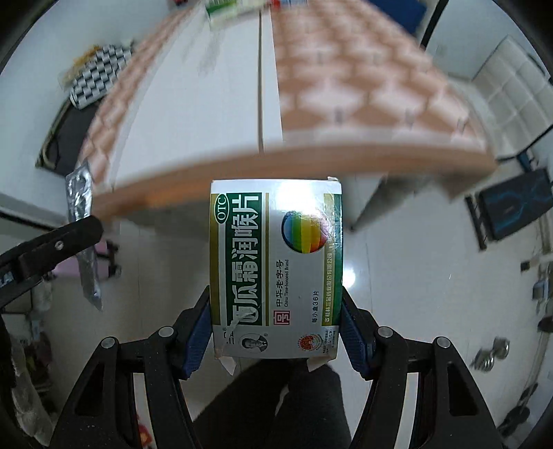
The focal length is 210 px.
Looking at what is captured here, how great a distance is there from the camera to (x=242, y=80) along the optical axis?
0.203 meters

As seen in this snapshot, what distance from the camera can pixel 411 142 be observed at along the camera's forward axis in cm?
15.1

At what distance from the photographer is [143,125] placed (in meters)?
0.224

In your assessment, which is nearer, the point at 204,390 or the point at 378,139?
the point at 378,139

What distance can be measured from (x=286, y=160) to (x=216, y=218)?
10.7cm

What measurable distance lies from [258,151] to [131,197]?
157 millimetres

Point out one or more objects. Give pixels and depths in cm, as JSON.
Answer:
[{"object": "lozenge box", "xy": [276, 266], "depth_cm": 9.1}]

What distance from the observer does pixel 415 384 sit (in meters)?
0.663

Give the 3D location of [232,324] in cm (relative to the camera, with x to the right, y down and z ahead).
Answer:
(-2.0, 4.2, 9.0)

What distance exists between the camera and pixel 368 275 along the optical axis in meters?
0.811

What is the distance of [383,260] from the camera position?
81.1 cm

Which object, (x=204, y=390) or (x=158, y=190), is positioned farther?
(x=204, y=390)

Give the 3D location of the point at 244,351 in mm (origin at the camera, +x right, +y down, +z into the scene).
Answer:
(-14, 56, 89)

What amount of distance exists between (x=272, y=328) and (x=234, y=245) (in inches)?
1.62

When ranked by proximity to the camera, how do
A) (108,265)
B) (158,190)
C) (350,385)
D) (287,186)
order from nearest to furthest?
(287,186), (158,190), (350,385), (108,265)

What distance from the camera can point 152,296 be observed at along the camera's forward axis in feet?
3.112

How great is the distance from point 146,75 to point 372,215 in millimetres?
659

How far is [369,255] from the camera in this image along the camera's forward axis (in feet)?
2.711
